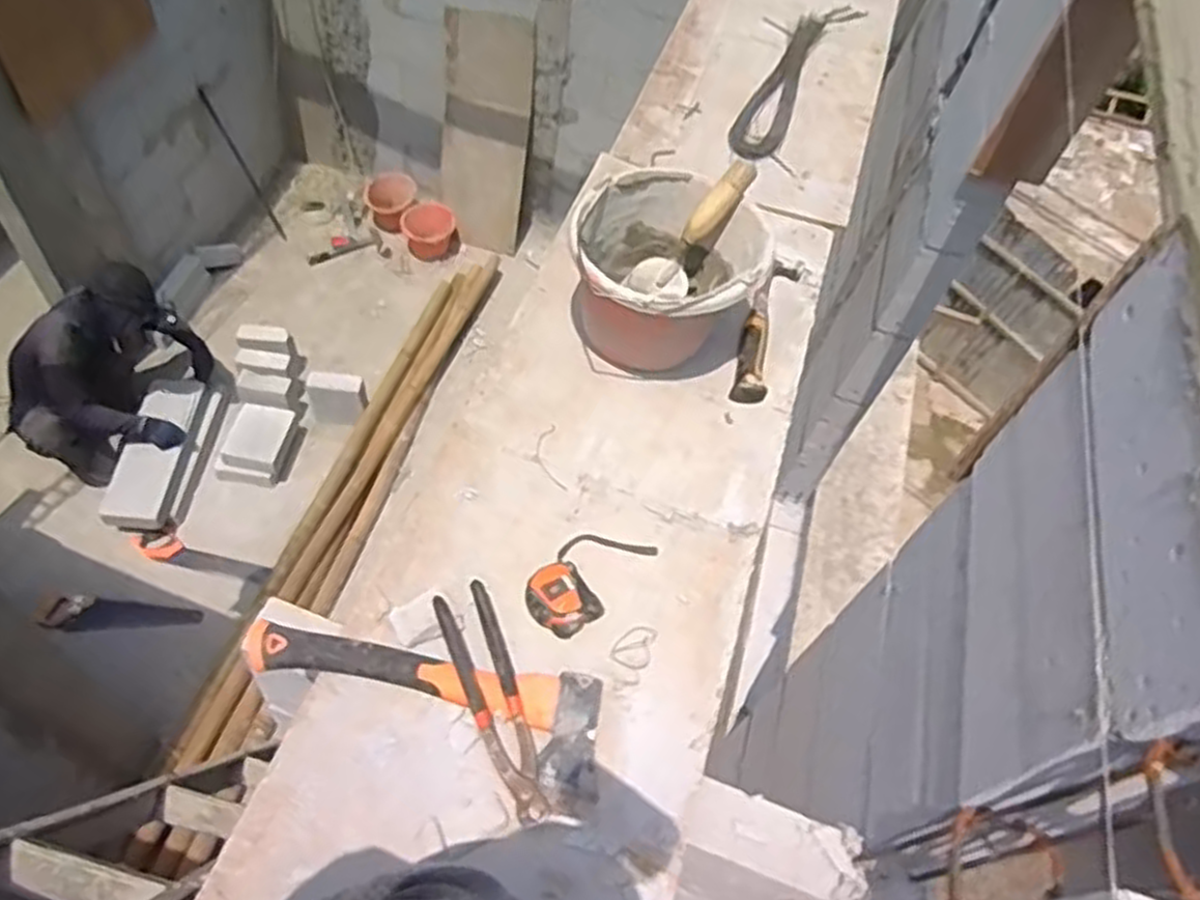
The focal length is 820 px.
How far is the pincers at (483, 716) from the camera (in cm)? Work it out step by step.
Opposite edges: (471, 583), (550, 812)
Physical size ≈ 22.7 cm
Size in the image = sqrt((550 - 471)^2 + (812 - 583)^2) = 242 px
Distance from the camera = focal length * physical size / size in the image = 820 * 22.7 / 242 = 76.9 cm
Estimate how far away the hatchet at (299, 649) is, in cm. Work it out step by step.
Opposite edges: (244, 660), (598, 723)
Physical size ≈ 33.9 cm
Size in the image = sqrt((598 - 244)^2 + (723 - 660)^2) = 360 px
Distance from the camera = focal length * physical size / size in the image = 820 * 33.9 / 360 = 77.2 cm
